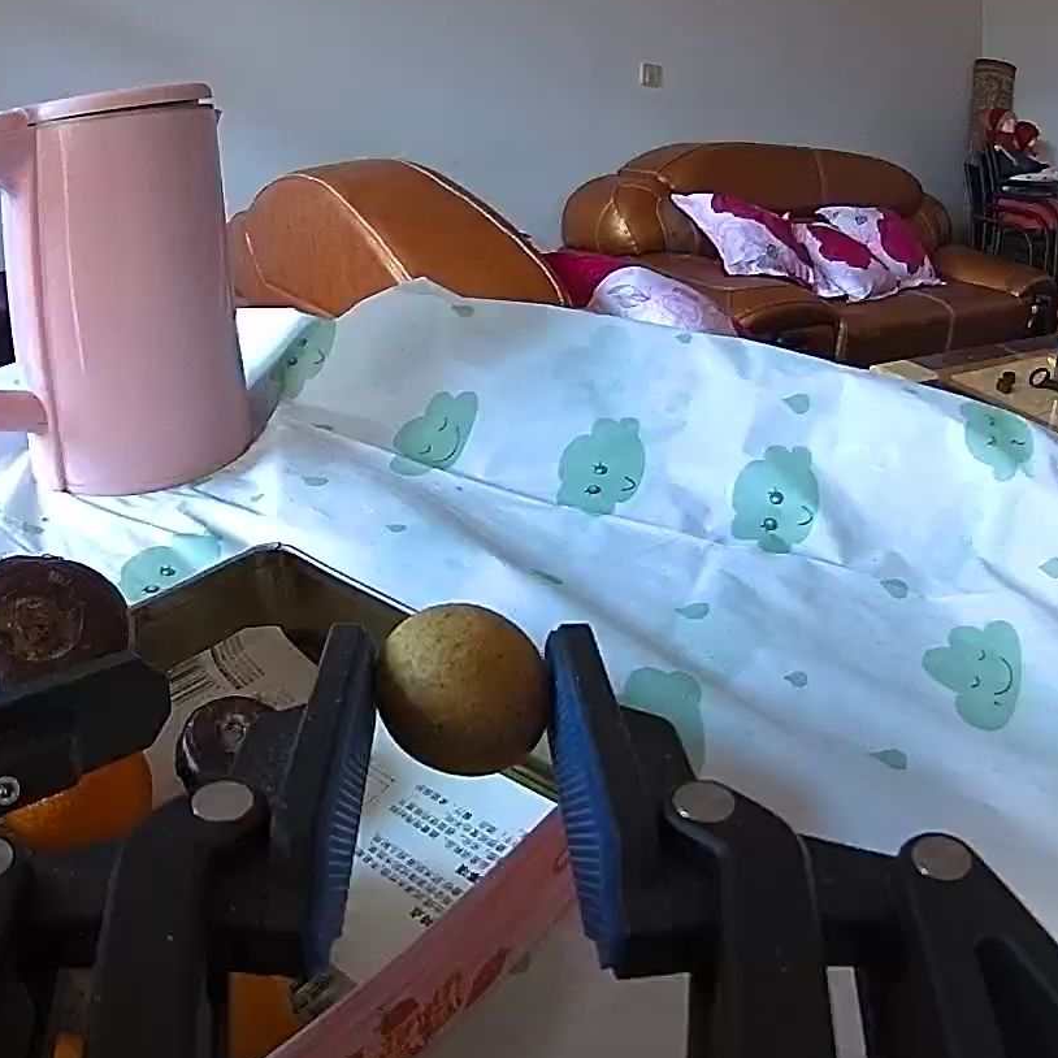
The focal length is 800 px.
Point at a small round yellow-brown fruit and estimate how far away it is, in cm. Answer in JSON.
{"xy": [460, 676], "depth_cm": 10.8}
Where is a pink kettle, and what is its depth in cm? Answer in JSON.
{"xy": [115, 213], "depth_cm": 36.6}
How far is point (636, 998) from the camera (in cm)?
15.8
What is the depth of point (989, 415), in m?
0.348
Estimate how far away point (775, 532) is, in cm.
35.8
